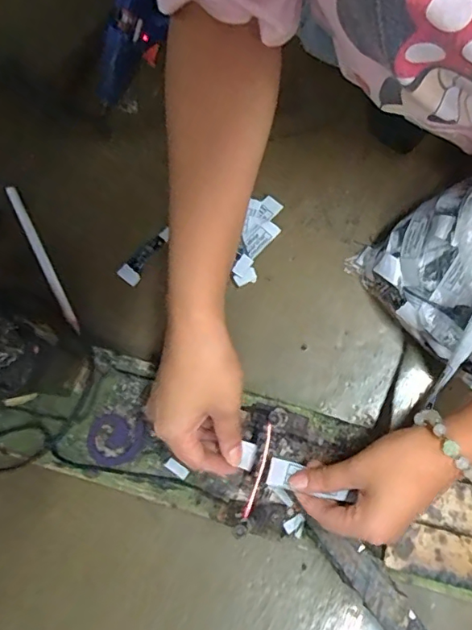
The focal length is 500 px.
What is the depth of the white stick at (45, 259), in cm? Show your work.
Opposite edges: (8, 186), (77, 333)
Real size ≈ 15.5 cm
Apparent size = √((77 - 8)² + (333 - 186)²) = 162 px
Depth = focal length · real size / apparent size = 500 · 15.5 / 162 = 47.8 cm
